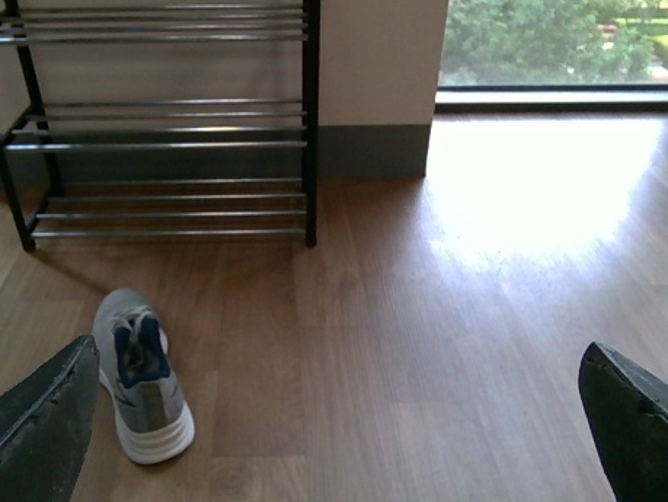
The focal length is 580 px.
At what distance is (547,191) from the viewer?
1.182 meters

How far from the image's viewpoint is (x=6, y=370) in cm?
73.4

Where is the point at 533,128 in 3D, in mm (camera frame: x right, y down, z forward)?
(478, -296, 1417)

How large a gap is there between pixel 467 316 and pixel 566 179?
1.697ft

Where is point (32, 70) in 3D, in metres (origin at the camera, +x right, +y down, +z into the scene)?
(-0.534, -0.320, 0.976)

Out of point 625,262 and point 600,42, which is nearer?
point 625,262

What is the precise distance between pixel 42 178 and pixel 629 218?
44.16 inches

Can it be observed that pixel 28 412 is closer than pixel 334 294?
Yes

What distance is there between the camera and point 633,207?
1.145 m

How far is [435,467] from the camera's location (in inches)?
26.30

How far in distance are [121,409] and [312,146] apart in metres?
0.529

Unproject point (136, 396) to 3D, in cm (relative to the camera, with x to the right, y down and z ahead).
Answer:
(-20.2, 14.8, 58.3)

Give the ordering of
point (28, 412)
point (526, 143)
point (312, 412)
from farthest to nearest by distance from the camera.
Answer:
point (526, 143)
point (312, 412)
point (28, 412)

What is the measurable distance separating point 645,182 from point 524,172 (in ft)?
0.795

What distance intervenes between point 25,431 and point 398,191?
1.098m

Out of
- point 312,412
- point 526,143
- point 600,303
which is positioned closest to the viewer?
point 312,412

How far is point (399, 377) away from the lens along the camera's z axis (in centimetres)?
76.9

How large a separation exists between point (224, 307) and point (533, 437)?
0.441 metres

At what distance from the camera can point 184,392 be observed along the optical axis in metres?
0.726

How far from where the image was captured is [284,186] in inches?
45.22

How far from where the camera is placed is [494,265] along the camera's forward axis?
0.971 metres

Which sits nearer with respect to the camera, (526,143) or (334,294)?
(334,294)

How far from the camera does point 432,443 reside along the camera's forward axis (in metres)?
0.693
